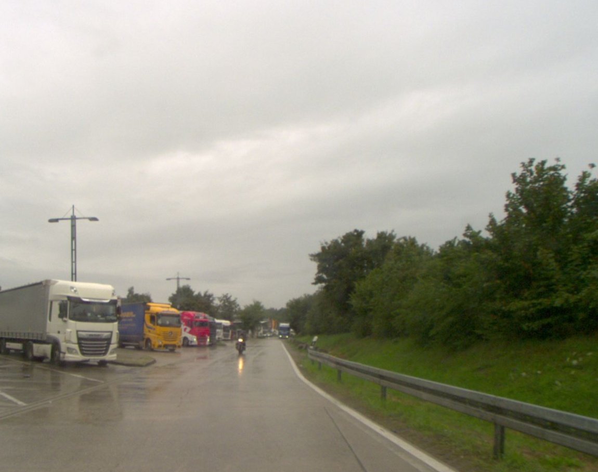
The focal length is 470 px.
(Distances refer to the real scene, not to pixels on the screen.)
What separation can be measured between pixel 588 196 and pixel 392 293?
12018mm

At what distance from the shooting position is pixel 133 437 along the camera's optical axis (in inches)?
265

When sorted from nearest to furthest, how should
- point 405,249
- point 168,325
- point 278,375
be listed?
1. point 278,375
2. point 405,249
3. point 168,325

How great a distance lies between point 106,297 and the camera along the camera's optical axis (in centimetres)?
1978

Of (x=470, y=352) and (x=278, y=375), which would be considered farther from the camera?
(x=278, y=375)

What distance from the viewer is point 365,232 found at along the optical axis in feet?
134

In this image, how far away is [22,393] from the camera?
11.3 meters

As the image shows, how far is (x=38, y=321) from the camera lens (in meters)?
20.8

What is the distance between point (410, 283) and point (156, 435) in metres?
17.5

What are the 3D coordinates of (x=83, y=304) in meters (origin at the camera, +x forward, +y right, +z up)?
(20.70, -10.18, -3.04)

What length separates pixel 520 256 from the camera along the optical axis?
40.4 ft

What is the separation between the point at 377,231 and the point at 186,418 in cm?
3524

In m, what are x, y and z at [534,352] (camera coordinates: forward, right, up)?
(12.26, 5.35, -2.82)

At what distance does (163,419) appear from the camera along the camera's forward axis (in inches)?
326

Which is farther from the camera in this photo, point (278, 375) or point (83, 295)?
point (83, 295)

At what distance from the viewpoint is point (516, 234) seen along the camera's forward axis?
12758 mm

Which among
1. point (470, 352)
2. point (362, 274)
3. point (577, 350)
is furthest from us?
point (362, 274)

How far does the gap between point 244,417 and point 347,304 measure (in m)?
31.3

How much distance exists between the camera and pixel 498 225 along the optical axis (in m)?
13.2

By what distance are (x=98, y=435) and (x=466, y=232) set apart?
10847 mm

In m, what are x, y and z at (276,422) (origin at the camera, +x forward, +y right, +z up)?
(7.93, -0.39, -3.22)

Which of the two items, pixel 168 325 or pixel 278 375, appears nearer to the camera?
pixel 278 375

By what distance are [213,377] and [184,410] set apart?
23.1 ft
